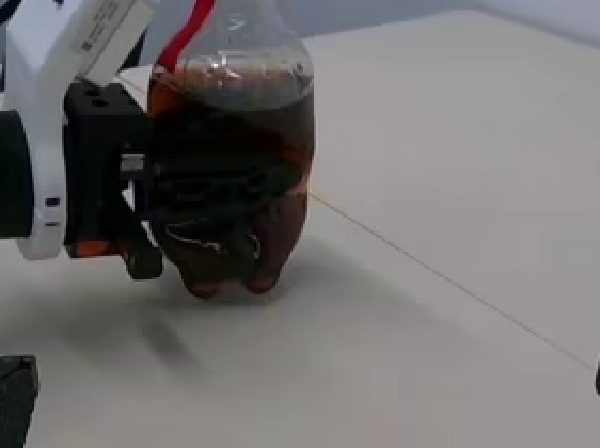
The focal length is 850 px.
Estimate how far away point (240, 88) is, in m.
0.328
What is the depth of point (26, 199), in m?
0.317
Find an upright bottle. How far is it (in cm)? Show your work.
Position in the image: (229, 135)
Edges: (148, 114), (314, 114)
Size in the image = 314 - 148 = 166 px
Real size ≈ 7.0 cm
Distance = focal length * real size / size in the image = 850 * 7.0 / 166 = 35.8 cm
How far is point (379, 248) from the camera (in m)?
0.433
